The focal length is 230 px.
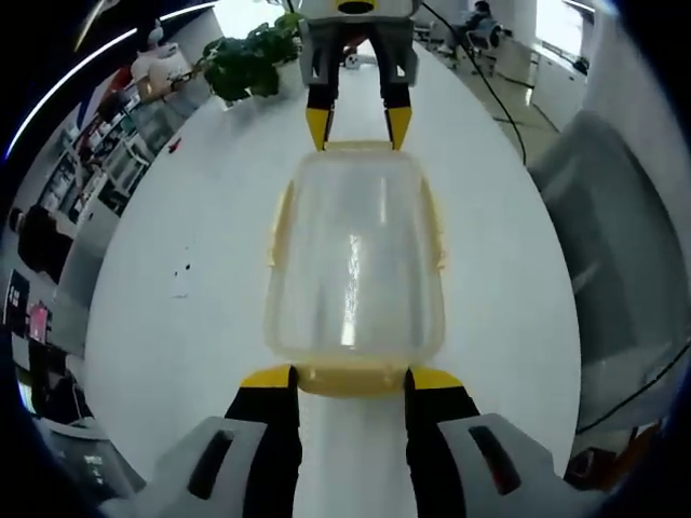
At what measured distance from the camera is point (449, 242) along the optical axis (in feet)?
0.864

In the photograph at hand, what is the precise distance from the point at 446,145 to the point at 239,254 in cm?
38.4

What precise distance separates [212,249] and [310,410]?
28.1 centimetres

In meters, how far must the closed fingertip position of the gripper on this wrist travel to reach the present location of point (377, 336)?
0.065

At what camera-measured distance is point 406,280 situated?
20.3 centimetres

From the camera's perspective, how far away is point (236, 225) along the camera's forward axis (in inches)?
13.19

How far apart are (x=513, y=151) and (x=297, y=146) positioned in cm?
41.9

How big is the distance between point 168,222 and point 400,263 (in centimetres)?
49.6

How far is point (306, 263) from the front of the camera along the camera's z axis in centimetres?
21.9

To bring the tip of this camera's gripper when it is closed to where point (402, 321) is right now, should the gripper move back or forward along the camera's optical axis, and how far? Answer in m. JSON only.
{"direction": "forward", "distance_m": 0.062}

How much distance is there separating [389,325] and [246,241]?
243 millimetres

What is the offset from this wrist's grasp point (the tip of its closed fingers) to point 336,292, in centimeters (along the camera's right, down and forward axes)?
(-1.1, -2.1, 7.9)

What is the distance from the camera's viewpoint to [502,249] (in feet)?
0.806

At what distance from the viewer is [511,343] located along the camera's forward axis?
0.197 meters

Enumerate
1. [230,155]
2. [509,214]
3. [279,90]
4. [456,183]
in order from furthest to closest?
[279,90] > [230,155] > [456,183] > [509,214]

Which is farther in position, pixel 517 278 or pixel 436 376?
pixel 517 278

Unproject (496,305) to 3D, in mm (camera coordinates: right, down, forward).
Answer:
(164, 53, 220)

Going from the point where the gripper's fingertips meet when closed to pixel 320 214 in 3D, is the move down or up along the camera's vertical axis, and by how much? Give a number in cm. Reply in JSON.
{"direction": "up", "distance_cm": 10.0}

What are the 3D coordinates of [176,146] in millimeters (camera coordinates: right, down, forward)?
(-680, -440, 610)

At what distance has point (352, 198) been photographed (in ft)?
0.806

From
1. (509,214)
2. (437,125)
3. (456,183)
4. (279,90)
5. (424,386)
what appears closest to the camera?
(424,386)

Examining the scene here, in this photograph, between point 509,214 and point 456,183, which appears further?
point 456,183

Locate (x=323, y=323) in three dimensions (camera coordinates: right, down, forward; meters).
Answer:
(-0.025, 0.055, 0.192)

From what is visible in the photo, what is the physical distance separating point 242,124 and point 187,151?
0.227 m

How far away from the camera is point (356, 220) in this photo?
237 mm

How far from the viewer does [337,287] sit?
8.10 inches

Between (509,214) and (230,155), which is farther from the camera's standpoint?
(230,155)
